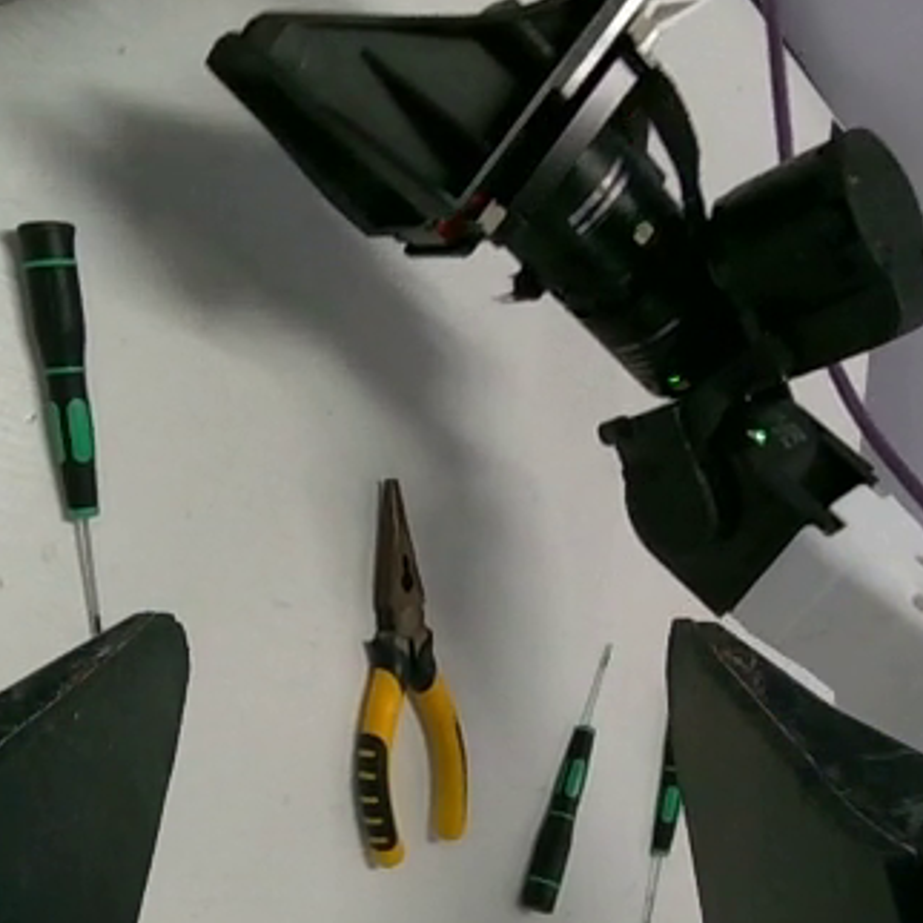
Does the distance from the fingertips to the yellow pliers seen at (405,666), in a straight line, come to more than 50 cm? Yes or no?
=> no
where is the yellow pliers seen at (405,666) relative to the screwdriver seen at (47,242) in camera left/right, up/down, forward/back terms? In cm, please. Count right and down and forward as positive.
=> 11.0, 15.4, 12.7
